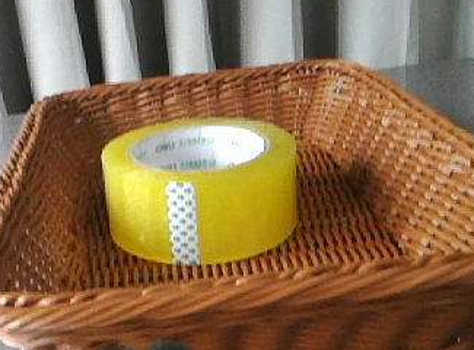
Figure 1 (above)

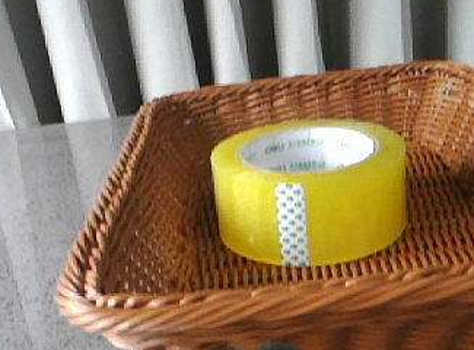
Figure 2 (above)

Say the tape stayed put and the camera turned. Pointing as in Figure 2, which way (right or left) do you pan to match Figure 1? right
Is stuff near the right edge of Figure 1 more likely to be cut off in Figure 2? yes
